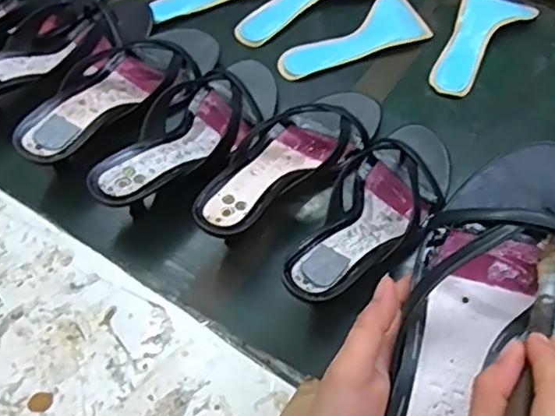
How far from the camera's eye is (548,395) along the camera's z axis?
0.267 m

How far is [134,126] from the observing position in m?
0.610

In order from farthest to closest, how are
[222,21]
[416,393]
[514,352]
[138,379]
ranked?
[222,21] → [138,379] → [416,393] → [514,352]

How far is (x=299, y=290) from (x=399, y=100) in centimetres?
28.8

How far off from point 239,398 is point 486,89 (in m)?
0.447

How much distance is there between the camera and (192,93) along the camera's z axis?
67.5cm

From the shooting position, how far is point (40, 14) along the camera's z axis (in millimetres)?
702

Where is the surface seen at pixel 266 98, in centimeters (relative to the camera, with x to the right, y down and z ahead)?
(-1.2, -12.0, 67.0)

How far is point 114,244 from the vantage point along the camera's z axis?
0.601 meters

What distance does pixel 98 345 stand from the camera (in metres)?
0.514

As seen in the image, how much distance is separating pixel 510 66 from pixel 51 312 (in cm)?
56.0

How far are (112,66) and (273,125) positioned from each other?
0.194 metres

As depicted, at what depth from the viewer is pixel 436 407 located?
13.43 inches

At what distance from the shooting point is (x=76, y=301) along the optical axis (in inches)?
21.02

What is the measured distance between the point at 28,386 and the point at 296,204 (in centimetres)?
28.5

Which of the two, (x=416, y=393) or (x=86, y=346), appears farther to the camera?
(x=86, y=346)

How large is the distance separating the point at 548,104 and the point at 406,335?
0.446 metres

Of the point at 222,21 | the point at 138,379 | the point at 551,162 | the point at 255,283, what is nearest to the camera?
the point at 551,162

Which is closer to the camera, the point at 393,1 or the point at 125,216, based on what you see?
the point at 125,216

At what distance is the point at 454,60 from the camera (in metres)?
0.714

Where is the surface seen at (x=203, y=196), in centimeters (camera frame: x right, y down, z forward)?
(-6.5, -1.0, 54.4)

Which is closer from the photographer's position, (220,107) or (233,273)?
(233,273)

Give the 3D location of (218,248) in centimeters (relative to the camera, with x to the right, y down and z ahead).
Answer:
(-5.5, 3.8, 58.7)
